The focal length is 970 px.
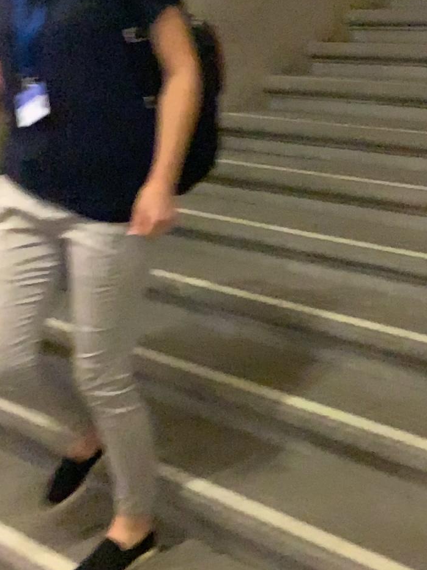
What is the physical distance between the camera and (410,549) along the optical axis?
89.1 inches

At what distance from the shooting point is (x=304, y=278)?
10.9ft

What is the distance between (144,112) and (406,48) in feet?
8.18

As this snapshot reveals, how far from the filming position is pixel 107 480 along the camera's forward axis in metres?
2.84

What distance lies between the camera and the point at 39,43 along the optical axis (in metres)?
2.08

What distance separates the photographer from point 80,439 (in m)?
2.75

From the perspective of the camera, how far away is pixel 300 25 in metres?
4.55

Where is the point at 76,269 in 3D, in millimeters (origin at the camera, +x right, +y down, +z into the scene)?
(-311, -37, 2229)

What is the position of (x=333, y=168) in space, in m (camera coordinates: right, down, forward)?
(0.47, -0.46, 3.76)

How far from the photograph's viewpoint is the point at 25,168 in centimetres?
214

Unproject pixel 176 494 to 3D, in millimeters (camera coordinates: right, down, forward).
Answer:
(-98, 567, 2672)

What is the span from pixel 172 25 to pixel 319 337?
4.01 feet

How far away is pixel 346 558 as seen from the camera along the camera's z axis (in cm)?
226

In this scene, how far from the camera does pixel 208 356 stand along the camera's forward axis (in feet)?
10.2
